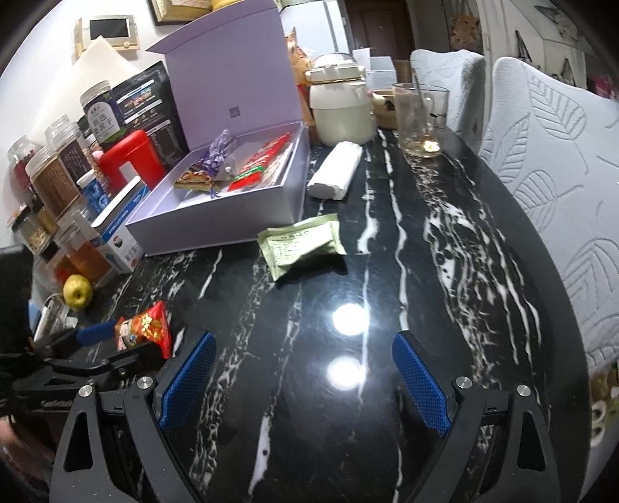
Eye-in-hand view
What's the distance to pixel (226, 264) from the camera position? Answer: The depth is 9.1 in.
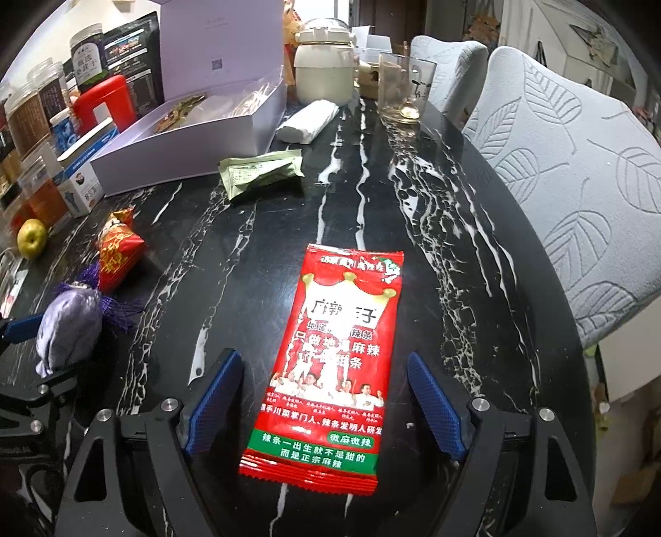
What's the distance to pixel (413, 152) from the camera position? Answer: The depth is 10.0 in.
